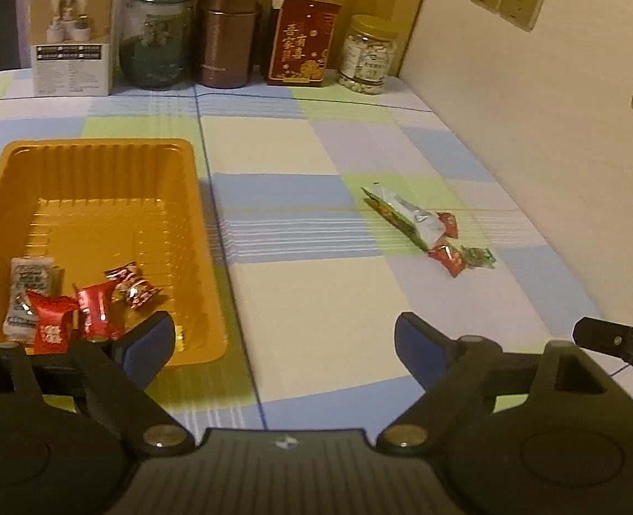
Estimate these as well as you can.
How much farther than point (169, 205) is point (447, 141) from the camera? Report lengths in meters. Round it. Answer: around 0.28 m
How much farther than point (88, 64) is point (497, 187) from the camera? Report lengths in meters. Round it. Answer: around 0.13 m
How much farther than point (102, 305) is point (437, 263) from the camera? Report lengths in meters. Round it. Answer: around 0.18 m
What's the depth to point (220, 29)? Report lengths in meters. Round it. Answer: around 0.58 m
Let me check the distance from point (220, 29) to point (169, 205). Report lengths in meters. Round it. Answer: around 0.35 m
